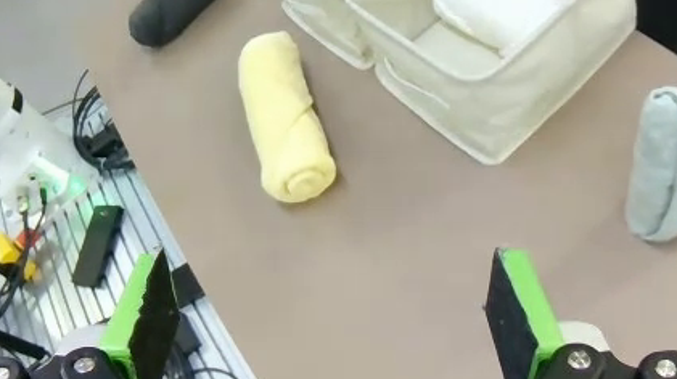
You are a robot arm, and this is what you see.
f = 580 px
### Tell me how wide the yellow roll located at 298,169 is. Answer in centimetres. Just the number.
7.8

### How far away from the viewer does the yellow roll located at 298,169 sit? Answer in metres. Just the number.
0.626

